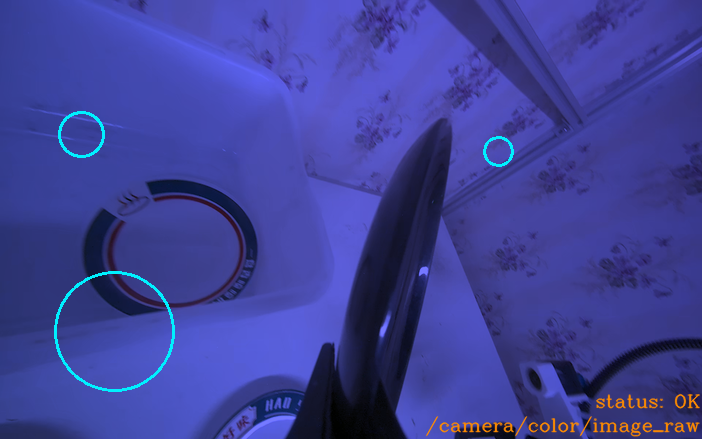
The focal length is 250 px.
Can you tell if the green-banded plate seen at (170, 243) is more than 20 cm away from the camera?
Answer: yes
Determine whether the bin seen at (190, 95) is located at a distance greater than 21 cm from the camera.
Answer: yes
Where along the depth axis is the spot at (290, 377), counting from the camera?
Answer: Looks like 31.9 cm.
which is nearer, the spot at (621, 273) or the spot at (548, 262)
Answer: The spot at (621, 273) is closer to the camera.
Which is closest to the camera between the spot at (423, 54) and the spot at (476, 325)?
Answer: The spot at (423, 54) is nearer.
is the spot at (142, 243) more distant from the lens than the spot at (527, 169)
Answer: no
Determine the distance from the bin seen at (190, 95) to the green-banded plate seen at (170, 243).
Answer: Best guess: 18.6 cm.
